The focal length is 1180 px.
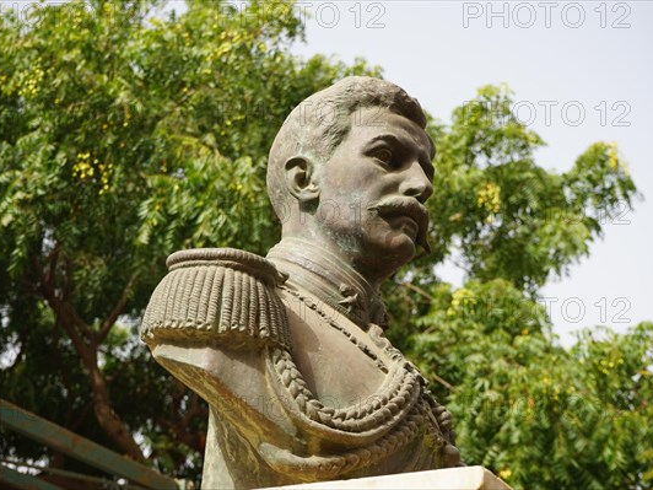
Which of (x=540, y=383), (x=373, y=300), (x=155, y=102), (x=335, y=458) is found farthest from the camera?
(x=155, y=102)

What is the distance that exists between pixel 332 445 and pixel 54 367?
31.4 feet

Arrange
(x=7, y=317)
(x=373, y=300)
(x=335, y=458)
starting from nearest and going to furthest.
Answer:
1. (x=335, y=458)
2. (x=373, y=300)
3. (x=7, y=317)

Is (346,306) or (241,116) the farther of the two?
(241,116)

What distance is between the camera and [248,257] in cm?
426

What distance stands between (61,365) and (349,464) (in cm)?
932

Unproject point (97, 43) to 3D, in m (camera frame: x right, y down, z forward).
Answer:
(-2.17, -1.91, 11.18)

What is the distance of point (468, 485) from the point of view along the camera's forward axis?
327 centimetres

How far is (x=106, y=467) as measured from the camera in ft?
30.6

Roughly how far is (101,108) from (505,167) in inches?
165

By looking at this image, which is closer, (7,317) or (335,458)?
(335,458)

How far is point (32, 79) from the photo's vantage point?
10697 mm

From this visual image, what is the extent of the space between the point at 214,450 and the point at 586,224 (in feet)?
27.9

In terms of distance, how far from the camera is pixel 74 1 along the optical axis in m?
11.6

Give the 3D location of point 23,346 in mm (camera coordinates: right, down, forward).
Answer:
(-3313, 1116, 12930)

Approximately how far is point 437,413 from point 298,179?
112 centimetres

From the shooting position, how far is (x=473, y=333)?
10.1 meters

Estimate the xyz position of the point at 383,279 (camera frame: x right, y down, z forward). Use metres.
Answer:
(0.24, 0.15, 5.01)

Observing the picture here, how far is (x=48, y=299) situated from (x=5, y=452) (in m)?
2.04

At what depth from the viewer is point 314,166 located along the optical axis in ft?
16.0

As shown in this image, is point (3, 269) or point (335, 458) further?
point (3, 269)

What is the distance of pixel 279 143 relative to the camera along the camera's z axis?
5.07m

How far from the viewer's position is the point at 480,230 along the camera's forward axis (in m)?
12.2
